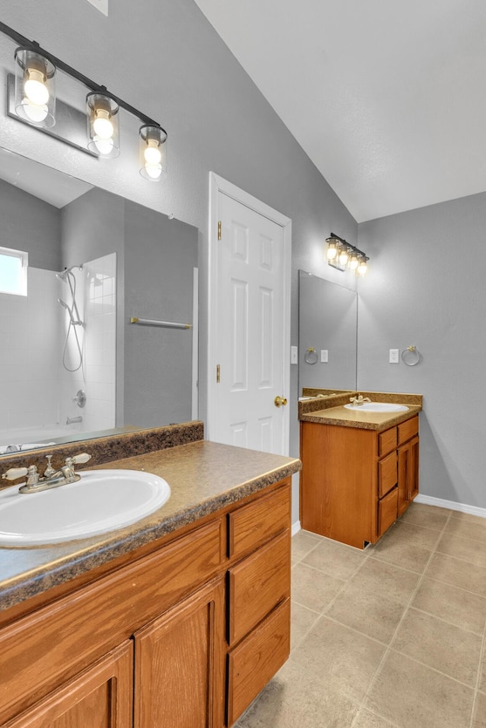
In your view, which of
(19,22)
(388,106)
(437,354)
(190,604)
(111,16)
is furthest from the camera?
(437,354)

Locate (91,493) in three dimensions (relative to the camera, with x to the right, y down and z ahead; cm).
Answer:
(-43, 37, 108)

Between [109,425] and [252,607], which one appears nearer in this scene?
[252,607]

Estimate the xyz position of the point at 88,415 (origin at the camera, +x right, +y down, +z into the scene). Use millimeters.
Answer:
(-537, 179, 1318)

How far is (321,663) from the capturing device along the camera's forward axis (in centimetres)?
149

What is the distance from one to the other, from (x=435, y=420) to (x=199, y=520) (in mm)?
2607

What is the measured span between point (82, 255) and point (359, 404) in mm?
2462

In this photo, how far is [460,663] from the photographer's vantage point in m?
1.47

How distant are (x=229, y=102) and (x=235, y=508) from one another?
2.00 m

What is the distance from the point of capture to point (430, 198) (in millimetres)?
2923

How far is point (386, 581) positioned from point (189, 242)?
2033 millimetres

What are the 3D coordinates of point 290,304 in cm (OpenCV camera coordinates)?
(32, -39, 245)

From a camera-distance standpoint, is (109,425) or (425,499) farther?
(425,499)

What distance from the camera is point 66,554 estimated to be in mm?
702

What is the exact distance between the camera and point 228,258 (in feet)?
6.40

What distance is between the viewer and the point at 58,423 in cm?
125

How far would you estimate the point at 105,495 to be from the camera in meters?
1.09

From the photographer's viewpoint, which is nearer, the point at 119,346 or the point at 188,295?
the point at 119,346

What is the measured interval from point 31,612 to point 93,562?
0.12 metres

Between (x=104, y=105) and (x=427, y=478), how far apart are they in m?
3.21

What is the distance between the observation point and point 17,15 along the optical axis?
1.13 metres

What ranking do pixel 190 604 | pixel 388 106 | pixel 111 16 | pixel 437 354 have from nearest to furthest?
pixel 190 604 < pixel 111 16 < pixel 388 106 < pixel 437 354

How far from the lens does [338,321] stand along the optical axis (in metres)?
3.06
